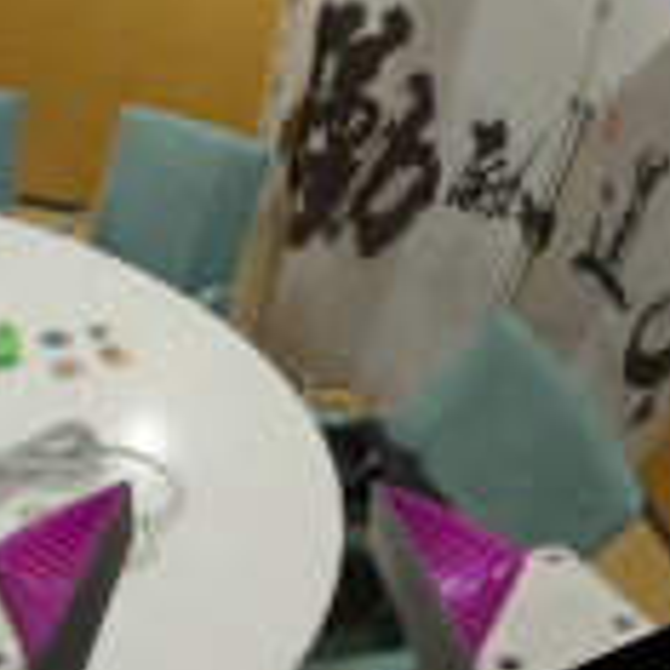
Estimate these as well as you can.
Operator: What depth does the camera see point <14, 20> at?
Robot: Approx. 185 centimeters
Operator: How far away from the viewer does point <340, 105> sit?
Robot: Approx. 127 centimeters
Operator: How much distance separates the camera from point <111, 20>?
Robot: Approx. 200 centimeters
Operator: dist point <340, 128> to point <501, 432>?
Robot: Approx. 93 centimeters
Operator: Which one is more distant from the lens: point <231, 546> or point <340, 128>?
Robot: Point <340, 128>
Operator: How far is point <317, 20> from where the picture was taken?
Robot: Approx. 114 centimeters
